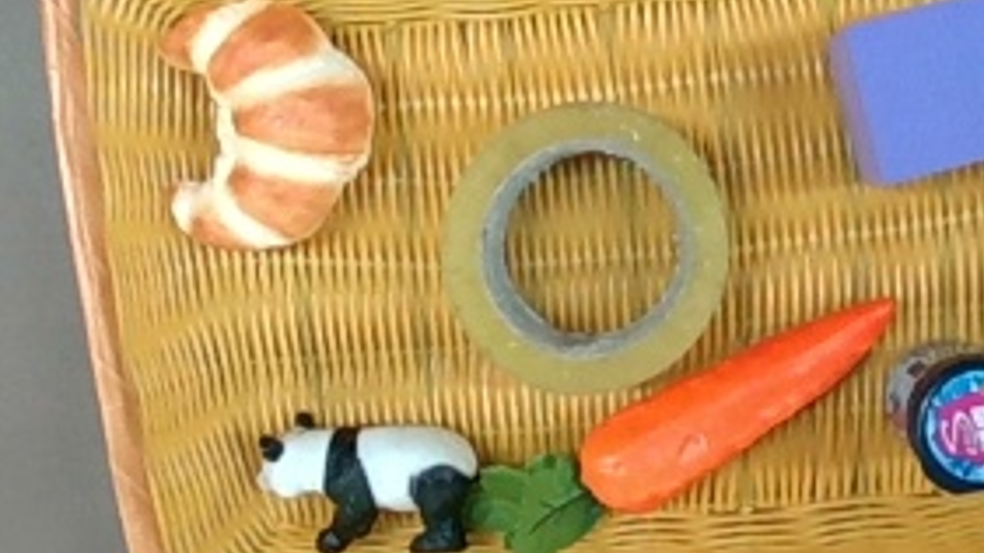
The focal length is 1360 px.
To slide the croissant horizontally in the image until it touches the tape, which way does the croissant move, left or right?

right

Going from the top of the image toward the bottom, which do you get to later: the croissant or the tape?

the tape

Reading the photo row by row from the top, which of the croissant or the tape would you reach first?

the croissant

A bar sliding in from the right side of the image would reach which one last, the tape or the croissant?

the croissant

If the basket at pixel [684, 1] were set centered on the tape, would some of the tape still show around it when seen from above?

no

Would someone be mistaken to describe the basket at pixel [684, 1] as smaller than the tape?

yes

